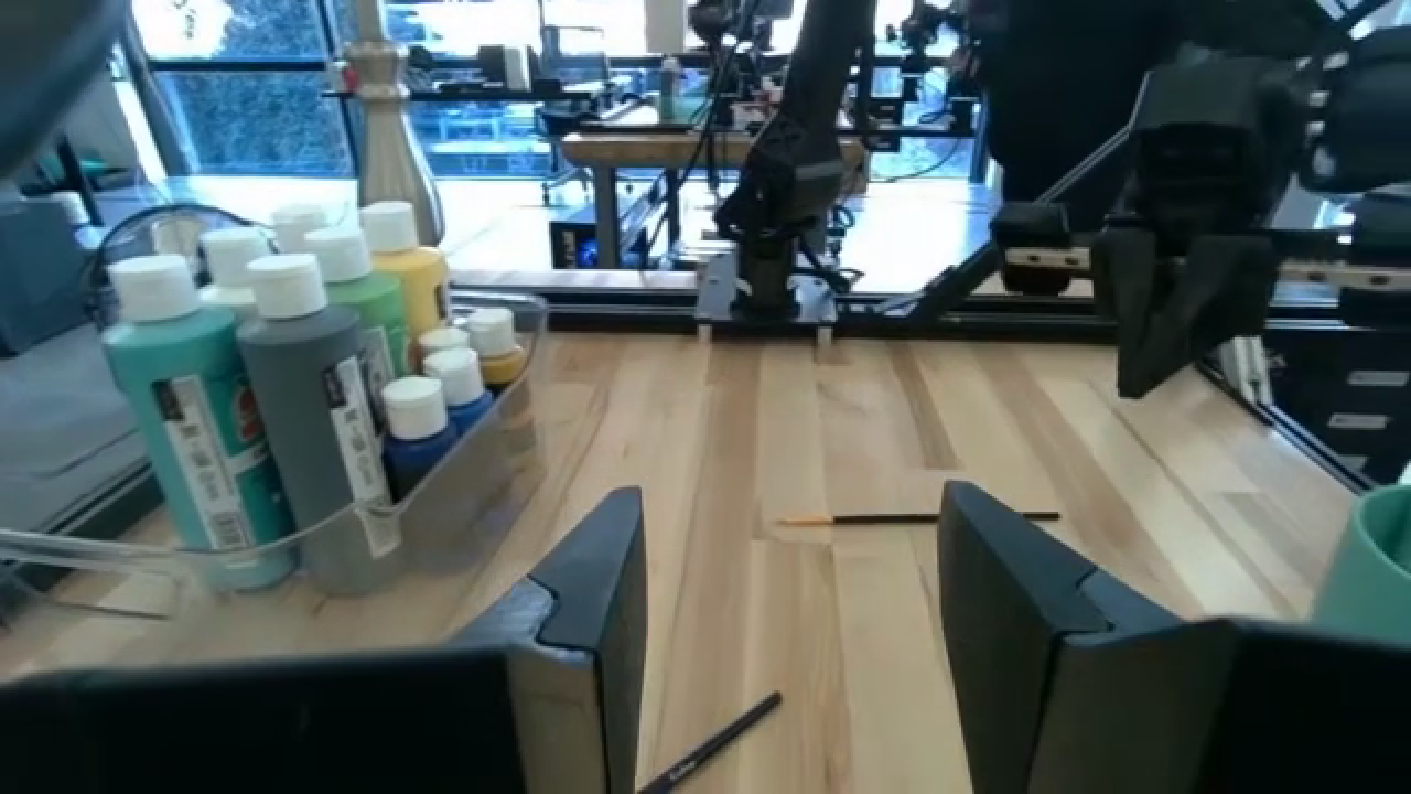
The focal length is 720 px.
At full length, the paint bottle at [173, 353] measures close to 139 millimeters.
